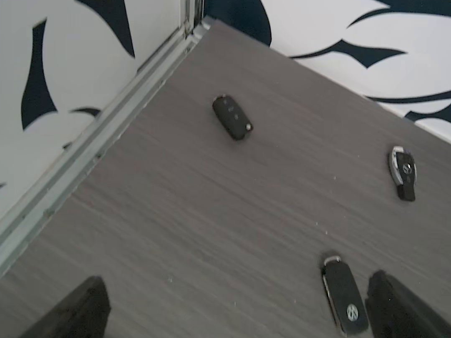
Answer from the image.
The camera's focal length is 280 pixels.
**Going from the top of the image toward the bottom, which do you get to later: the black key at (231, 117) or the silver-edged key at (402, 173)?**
The silver-edged key

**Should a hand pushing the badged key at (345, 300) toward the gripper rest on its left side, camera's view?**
No

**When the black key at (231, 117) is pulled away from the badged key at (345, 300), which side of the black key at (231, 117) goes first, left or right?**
Left

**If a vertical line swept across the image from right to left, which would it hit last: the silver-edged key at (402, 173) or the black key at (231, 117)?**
The black key

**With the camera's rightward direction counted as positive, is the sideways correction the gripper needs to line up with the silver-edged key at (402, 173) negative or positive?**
Positive

